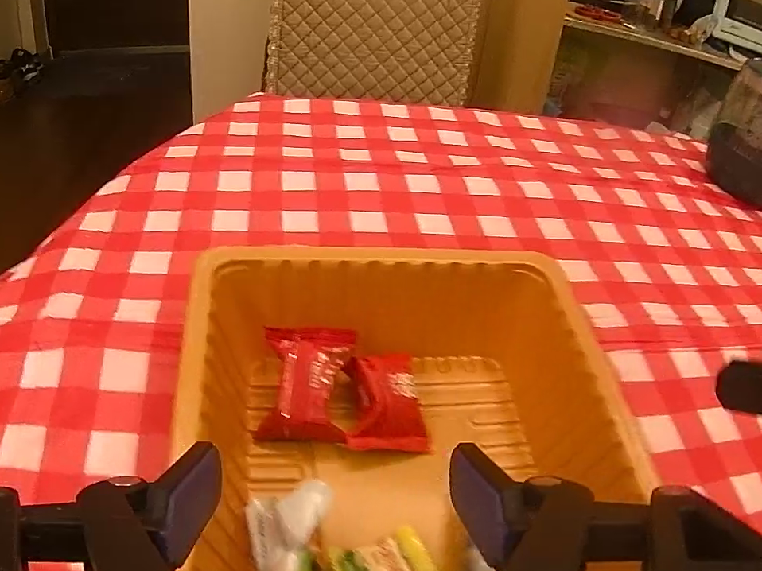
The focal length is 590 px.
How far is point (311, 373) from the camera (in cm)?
31.0
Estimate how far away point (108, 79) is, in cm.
255.4
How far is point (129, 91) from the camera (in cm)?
246.4
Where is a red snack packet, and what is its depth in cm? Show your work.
Position in the image: (311, 354)
Edges: (299, 440), (311, 328)
Size in the image = √((311 - 299)² + (440 - 328)²) = 113 px
Actual size ≈ 6.1 cm
Depth = focal length × actual size / size in the image = 590 × 6.1 / 113 = 31.8 cm
